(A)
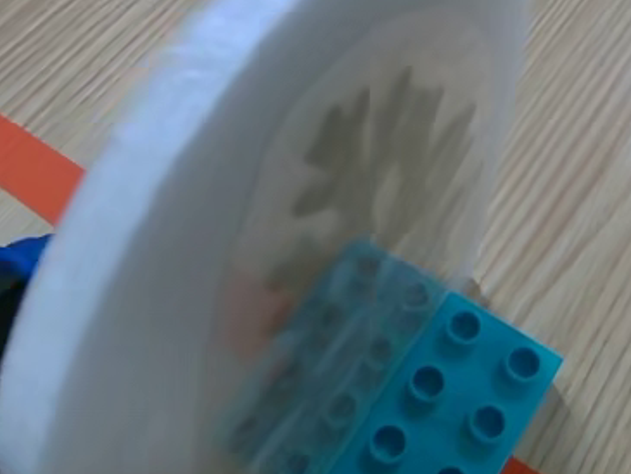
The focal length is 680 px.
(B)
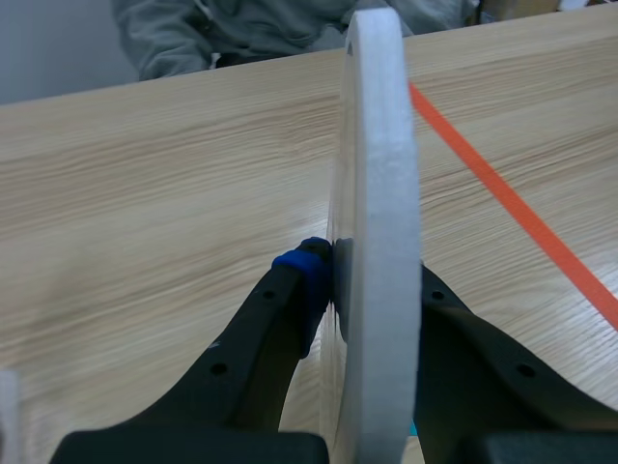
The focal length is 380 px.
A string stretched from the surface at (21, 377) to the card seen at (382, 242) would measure 224 millimeters.
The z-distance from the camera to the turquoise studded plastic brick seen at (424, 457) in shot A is 151 millimeters.
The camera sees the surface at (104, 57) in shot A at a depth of 250 millimeters.
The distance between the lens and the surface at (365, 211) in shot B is 76 millimeters.
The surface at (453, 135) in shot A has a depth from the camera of 96 millimeters.
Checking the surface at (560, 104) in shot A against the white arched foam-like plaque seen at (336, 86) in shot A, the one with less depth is the white arched foam-like plaque seen at (336, 86) in shot A.
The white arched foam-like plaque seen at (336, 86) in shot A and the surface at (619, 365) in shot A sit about 145 millimeters from each other.
